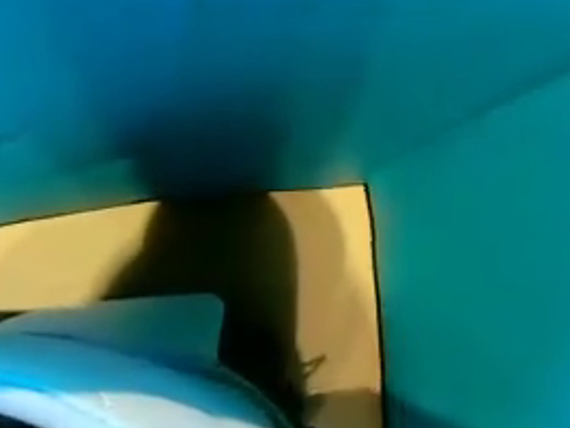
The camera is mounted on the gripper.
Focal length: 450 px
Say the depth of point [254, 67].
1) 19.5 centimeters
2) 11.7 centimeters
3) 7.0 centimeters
3)

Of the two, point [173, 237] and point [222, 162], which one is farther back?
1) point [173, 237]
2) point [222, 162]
1)

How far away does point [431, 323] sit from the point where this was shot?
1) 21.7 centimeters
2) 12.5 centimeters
2)

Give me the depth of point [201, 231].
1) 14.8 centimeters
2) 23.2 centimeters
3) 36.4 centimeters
1)

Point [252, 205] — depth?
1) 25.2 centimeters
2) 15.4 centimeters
2)

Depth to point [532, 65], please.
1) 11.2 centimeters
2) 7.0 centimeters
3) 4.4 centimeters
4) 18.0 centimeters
2)

